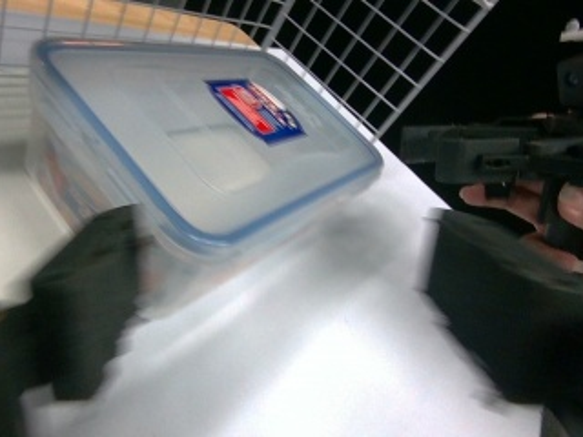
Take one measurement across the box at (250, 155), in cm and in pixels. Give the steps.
True size ≈ 19.4 cm
Edges: (32, 142), (381, 164)
Apparent size = sqrt((381 - 32)^2 + (164 - 142)^2) = 350 px
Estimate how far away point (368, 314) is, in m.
0.285
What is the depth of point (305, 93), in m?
0.266
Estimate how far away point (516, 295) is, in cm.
6.8
